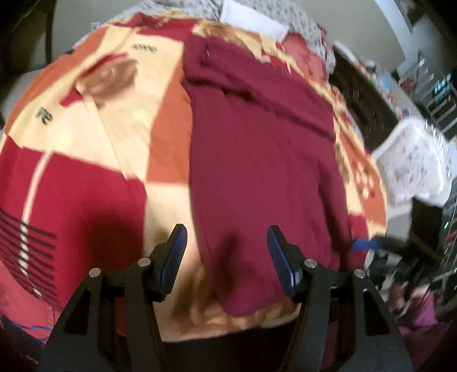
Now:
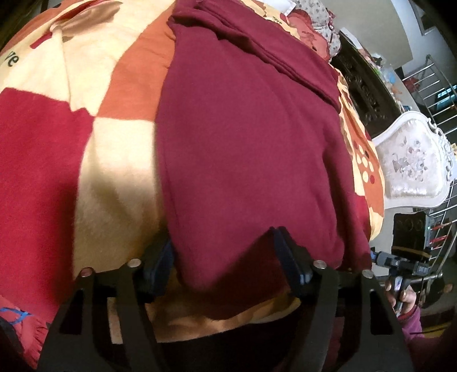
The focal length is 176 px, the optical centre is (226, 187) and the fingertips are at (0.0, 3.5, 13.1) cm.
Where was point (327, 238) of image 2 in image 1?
[322, 256]
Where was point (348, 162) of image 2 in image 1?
[340, 190]
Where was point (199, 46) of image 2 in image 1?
[211, 108]
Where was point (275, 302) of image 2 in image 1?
[283, 305]
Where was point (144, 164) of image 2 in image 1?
[186, 217]
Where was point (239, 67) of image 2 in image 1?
[245, 122]
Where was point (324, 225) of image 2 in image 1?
[319, 247]
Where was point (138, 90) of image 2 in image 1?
[172, 157]
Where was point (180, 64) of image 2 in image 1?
[199, 128]
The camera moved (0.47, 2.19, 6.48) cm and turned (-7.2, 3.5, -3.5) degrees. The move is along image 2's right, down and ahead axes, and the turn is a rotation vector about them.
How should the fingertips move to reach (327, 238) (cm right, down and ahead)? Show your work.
Match in image 1: (322, 256)
Lens distortion: too large to triangulate
Estimated depth ≈ 18.2 cm
Right of the camera ≈ 12.3 cm
Down from the camera ≈ 6.2 cm
From the fingertips = (right, down, depth) − fingertips = (12.3, 6.2, 18.2) − (0.0, 3.5, 13.1) = (12.3, 2.7, 5.1) cm
Between the fingers? no
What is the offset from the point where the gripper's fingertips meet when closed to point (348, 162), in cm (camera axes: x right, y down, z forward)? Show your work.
Match in image 1: (340, 190)
Lens distortion: too large to triangulate
Estimated depth ≈ 23.1 cm
Right of the camera ≈ 19.5 cm
Down from the camera ≈ -4.0 cm
From the fingertips = (right, down, depth) − fingertips = (19.5, -4.0, 23.1) − (0.0, 3.5, 13.1) = (19.5, -7.5, 10.0) cm
Between the fingers? no
